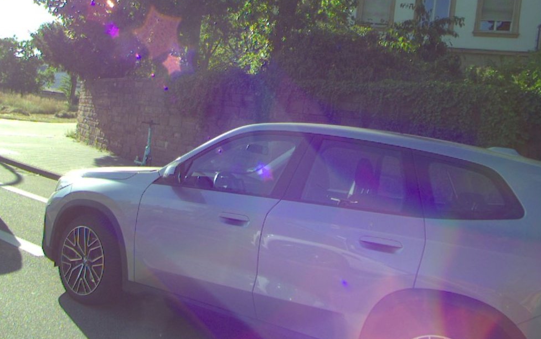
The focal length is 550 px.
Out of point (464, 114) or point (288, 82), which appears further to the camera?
point (288, 82)

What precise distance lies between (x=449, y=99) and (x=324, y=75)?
2.85 meters

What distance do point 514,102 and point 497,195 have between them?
7.04 m

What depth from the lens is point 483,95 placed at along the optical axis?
9661mm

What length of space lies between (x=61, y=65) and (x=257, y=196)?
18440 mm

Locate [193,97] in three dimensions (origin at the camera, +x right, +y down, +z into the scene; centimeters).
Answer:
(-195, -173, 1351)

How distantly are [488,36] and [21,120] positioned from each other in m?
25.6

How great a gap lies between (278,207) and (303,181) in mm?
225

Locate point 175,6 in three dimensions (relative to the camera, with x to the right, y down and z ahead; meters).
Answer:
(-2.58, -4.23, 14.36)

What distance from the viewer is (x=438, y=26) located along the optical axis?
41.9 feet

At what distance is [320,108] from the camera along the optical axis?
37.3 ft

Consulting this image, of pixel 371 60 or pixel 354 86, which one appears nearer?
pixel 354 86

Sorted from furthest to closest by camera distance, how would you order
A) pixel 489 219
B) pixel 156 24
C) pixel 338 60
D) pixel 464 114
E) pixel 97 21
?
1. pixel 97 21
2. pixel 156 24
3. pixel 338 60
4. pixel 464 114
5. pixel 489 219

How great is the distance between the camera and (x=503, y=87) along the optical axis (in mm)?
9756

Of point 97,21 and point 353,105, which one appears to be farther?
point 97,21

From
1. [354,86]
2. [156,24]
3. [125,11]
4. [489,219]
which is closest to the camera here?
[489,219]

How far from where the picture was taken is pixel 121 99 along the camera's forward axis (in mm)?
16682

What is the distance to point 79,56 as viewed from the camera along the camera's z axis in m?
18.5

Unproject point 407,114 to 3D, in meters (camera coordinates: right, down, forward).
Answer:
(2.45, -0.99, 10.38)

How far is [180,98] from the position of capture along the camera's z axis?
13.9 m

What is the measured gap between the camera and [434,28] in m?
12.8

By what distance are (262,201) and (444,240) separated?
3.60 feet

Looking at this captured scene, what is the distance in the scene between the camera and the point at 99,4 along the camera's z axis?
17.9 metres
